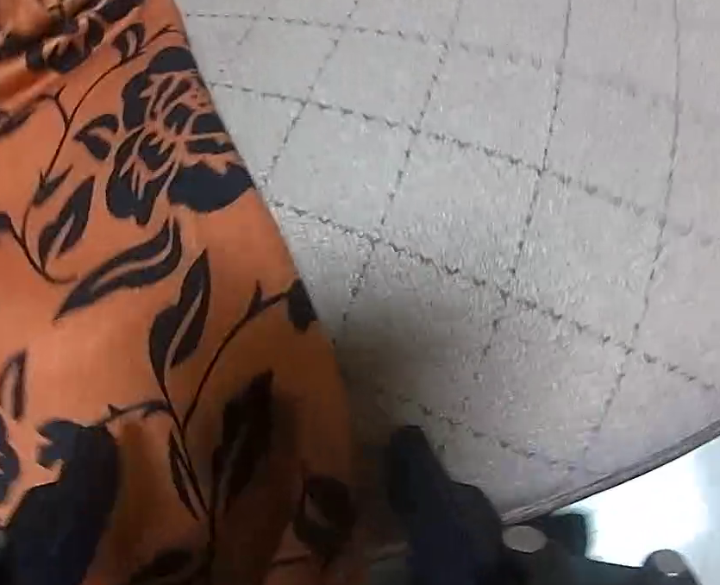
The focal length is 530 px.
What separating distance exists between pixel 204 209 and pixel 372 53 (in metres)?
0.068

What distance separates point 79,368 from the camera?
125 mm

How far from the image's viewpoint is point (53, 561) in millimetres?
64

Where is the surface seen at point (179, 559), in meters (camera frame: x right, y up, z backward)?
(-0.039, -0.062, -0.106)

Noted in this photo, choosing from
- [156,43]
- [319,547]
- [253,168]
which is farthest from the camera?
[156,43]

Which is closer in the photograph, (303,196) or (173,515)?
(173,515)

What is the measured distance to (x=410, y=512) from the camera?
91mm

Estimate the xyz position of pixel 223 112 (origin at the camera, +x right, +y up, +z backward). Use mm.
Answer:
(-41, 56, -154)

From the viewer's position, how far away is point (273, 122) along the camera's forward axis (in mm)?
148

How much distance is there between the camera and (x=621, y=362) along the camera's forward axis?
104 millimetres

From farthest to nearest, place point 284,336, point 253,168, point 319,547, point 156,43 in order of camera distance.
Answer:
1. point 156,43
2. point 253,168
3. point 284,336
4. point 319,547

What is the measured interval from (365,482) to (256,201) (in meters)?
0.075

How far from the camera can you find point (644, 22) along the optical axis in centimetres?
12.7

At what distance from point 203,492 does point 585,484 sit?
83mm

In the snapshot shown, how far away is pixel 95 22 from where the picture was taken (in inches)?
6.84

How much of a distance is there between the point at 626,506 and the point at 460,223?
0.074m

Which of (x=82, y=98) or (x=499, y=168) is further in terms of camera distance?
(x=82, y=98)

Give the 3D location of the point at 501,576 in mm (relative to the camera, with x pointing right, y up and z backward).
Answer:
(23, -42, -69)

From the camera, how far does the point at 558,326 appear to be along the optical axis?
0.363 ft

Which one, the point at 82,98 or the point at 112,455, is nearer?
the point at 112,455

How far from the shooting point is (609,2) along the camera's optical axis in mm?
132

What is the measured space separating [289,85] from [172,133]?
1.51 inches

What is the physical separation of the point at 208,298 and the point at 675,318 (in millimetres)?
110
